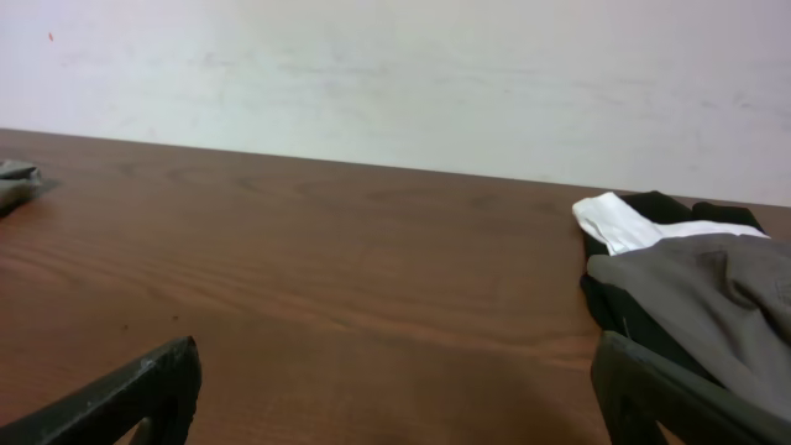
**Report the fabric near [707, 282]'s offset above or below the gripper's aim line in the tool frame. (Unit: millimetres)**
105 millimetres down

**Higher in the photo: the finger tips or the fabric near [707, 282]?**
the fabric near [707, 282]

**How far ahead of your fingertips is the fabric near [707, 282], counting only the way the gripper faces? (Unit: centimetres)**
19.8 centimetres

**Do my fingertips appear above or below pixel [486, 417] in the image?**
above

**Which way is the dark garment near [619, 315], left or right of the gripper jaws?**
right

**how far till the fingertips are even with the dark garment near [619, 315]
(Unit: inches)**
7.2 inches

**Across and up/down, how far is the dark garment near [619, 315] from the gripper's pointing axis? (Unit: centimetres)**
17.8 centimetres to the right / 12.7 centimetres down

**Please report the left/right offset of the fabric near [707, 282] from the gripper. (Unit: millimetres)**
251 millimetres to the right

